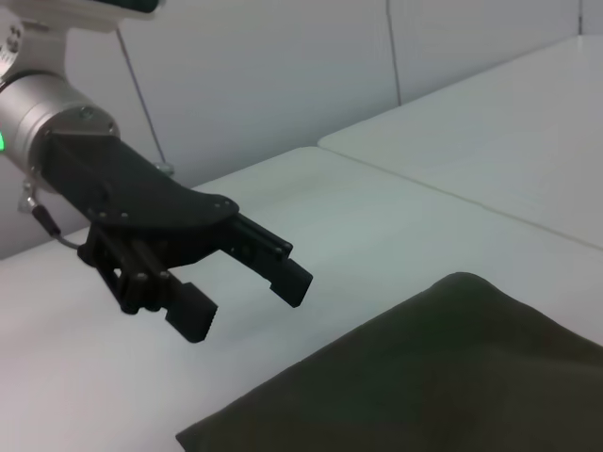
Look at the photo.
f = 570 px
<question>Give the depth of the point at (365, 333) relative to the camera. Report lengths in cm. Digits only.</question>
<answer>42.5</answer>
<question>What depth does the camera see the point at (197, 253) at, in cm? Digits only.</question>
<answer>32.5</answer>
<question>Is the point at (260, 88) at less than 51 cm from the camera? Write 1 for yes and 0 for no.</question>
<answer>0</answer>
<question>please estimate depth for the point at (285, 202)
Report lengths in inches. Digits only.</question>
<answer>26.4</answer>
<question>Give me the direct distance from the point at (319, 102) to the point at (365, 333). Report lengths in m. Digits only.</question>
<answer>0.520</answer>
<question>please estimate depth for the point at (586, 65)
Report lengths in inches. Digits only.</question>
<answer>34.2</answer>
